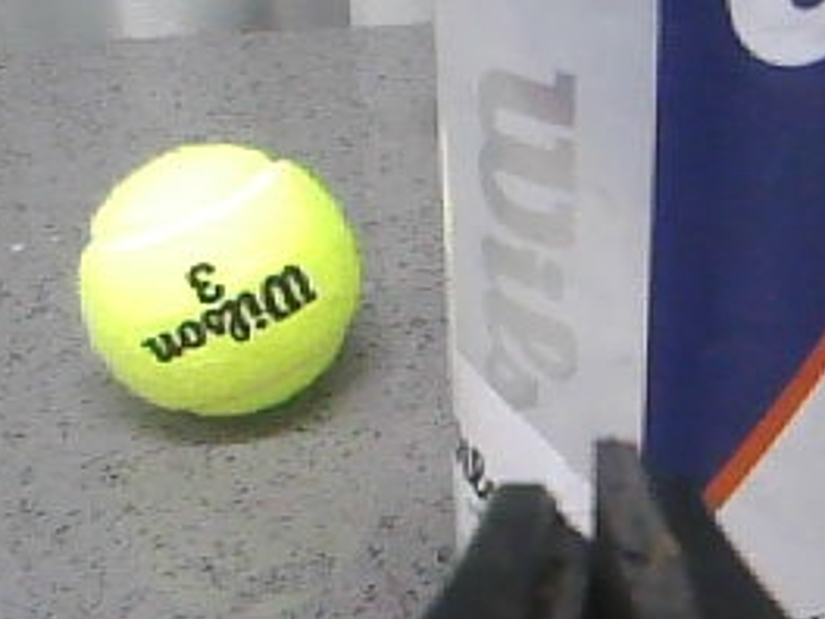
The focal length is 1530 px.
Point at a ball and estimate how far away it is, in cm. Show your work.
Location: (223, 251)
Edge pixels: (79, 279), (360, 279)
Span in pixels = 360 − 79 = 281 px
Physical span ≈ 6.6 cm
Distance = focal length × physical span / span in pixels = 1530 × 6.6 / 281 = 35.9 cm
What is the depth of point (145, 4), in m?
0.627
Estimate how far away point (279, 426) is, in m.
0.387
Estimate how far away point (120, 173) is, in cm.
51.9
